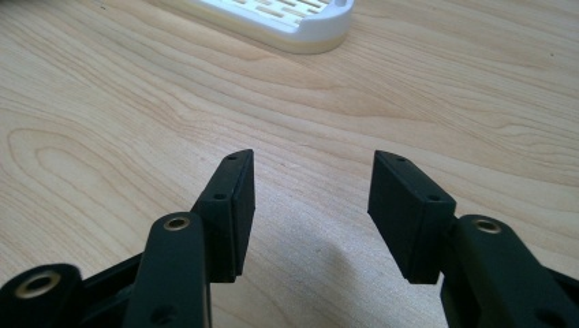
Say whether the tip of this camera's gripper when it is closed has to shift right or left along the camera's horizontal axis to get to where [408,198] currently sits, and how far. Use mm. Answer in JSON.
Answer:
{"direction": "right", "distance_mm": 23}

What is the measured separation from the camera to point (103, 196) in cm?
13.3

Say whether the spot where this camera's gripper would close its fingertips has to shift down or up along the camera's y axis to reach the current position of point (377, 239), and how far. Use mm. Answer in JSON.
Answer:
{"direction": "down", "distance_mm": 26}

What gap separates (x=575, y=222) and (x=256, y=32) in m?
0.205

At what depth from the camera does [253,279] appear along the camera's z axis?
0.381ft

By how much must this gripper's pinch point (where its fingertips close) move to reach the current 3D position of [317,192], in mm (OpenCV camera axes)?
(5, 7, 27)

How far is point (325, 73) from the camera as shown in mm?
190

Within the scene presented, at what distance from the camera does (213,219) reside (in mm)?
71

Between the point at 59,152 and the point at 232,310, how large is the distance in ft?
0.380

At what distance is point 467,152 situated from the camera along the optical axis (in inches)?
6.23

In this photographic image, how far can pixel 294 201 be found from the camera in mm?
136

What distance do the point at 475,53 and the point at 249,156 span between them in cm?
20.2

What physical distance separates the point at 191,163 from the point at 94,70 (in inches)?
3.87

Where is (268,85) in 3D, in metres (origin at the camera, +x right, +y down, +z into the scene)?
(-0.013, -0.048, 0.181)

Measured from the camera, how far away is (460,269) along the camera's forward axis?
64mm

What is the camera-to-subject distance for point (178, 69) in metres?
0.185

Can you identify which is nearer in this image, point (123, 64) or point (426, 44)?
point (123, 64)

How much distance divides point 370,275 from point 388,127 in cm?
8.3

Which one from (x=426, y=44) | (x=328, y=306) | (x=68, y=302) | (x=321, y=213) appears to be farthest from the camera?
(x=426, y=44)

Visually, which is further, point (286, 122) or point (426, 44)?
point (426, 44)

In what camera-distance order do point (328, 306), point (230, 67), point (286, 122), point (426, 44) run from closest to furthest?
point (328, 306) → point (286, 122) → point (230, 67) → point (426, 44)

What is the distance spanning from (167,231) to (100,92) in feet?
0.477

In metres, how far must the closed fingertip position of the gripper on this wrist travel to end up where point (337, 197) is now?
0.031

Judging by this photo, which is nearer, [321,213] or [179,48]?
[321,213]

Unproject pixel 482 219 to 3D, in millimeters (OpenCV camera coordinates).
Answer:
(45, 13, 69)

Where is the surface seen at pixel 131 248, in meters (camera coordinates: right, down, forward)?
(-0.064, 0.034, 0.120)

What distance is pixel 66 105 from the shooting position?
0.163 meters
